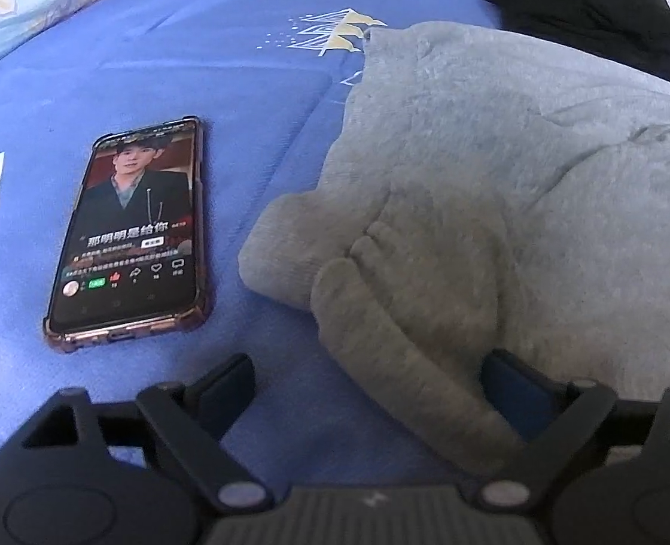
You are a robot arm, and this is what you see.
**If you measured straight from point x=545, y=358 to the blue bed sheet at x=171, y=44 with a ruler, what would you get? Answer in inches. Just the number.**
16.6

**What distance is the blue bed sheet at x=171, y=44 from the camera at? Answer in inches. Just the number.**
14.9

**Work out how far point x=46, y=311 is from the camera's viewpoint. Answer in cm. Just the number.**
17.9

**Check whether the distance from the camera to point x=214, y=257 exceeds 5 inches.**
yes

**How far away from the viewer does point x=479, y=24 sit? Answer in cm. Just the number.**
41.4

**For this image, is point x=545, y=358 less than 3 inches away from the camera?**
no

